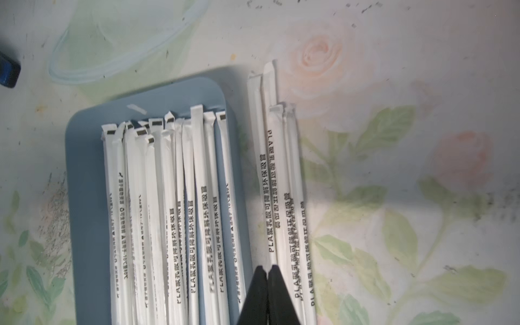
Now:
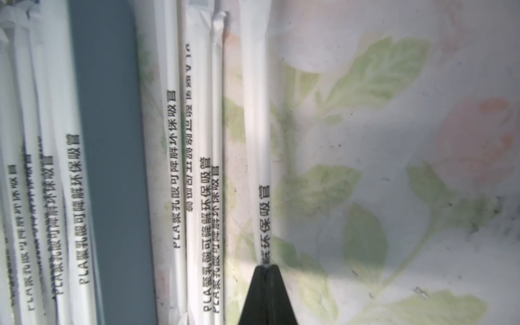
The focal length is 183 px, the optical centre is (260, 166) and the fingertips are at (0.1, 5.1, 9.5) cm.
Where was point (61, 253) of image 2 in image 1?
[194, 263]
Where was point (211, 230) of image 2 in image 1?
[294, 240]
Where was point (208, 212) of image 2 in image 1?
[291, 227]
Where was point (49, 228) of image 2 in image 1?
[189, 246]
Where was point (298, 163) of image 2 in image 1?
[343, 187]
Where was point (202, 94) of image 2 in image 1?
[282, 154]
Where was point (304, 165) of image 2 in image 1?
[348, 188]
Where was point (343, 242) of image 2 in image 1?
[384, 237]
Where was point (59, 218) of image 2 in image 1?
[195, 239]
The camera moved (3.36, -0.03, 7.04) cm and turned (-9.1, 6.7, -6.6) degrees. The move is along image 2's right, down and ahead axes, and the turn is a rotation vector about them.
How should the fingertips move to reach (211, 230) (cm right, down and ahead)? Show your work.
Same point in image 1: (294, 240)
Lens distortion: small
With the camera's turn undone = (294, 240) rotated by (9.1, -6.7, 6.6) degrees = (265, 209)
Shift in x = 265 - 211 = 54 px
Pixels from centre = 265 - 260 = 5 px
Depth = (focal length × move right - pixels from centre × move ahead) / shift = (183 × 3.36 - 5 × 7.04) / 54 = (614.88 - 35.2) / 54 = 579.68 / 54 = 10.7 cm
Right of the camera ≈ -2.8 cm
Down from the camera ≈ 3.5 cm
From the fingertips = (right, down, depth) - fingertips = (-2.8, 3.5, 10.7) - (0.1, 5.1, 9.5) = (-2.9, -1.6, 1.2) cm
Would closing now pinch that exact spot? no
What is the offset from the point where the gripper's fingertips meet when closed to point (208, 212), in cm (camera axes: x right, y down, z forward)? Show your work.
Same point in image 1: (291, 227)
Lens distortion: small
With the camera's turn undone = (291, 227) rotated by (9.1, -6.7, 6.6) degrees = (263, 197)
Shift in x = 263 - 208 = 55 px
Pixels from centre = 263 - 260 = 3 px
Depth = (focal length × move right - pixels from centre × move ahead) / shift = (183 × 3.36 - 3 × 7.04) / 55 = (614.88 - 21.12) / 55 = 593.76 / 55 = 10.8 cm
Right of the camera ≈ -3.1 cm
Down from the camera ≈ 2.5 cm
From the fingertips = (right, down, depth) - fingertips = (-3.1, 2.5, 10.8) - (0.1, 5.1, 9.5) = (-3.2, -2.6, 1.3) cm
Would closing now pinch that exact spot? no
